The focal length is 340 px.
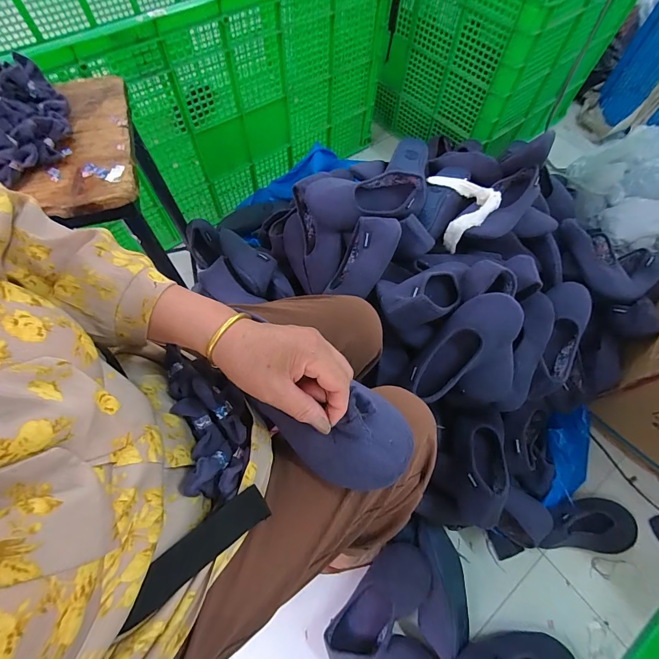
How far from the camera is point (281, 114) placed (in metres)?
0.988

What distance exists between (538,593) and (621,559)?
20.1 cm

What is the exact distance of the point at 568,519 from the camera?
684 millimetres

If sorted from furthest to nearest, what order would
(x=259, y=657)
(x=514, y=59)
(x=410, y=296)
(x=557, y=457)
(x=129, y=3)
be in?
(x=129, y=3), (x=514, y=59), (x=557, y=457), (x=259, y=657), (x=410, y=296)

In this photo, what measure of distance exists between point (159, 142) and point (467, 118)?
36.95 inches

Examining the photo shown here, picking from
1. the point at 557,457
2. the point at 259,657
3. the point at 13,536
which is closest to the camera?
the point at 13,536

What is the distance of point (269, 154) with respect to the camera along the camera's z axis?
3.437 feet

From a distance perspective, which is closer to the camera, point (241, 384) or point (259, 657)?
point (241, 384)

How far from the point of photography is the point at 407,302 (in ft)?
1.832

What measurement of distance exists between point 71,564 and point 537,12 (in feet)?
4.051

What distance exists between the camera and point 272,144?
1003 millimetres

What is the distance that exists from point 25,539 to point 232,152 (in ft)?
3.327

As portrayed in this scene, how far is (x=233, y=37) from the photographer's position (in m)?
0.787

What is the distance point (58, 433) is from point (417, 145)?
0.876 metres

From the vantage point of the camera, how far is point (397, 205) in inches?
27.44

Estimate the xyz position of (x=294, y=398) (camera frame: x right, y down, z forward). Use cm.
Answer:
(-2.9, 5.7, 28.3)

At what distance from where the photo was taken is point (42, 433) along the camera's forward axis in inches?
6.86

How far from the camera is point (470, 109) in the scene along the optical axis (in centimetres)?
108.8

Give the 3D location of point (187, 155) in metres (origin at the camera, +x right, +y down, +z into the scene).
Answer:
(-0.379, -0.464, 0.916)

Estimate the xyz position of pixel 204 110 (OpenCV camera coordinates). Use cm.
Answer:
(-31.1, -54.7, 85.8)

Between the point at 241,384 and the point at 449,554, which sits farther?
the point at 449,554

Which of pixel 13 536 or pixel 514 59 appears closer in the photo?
pixel 13 536

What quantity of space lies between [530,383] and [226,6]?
981 mm
